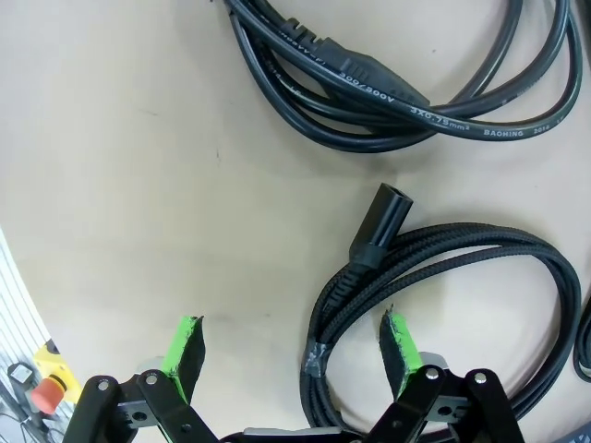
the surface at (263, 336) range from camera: 0.159m
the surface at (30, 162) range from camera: 0.136m
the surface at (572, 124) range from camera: 0.116m
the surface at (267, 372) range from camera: 0.166m
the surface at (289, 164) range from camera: 0.132m
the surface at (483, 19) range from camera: 0.106m
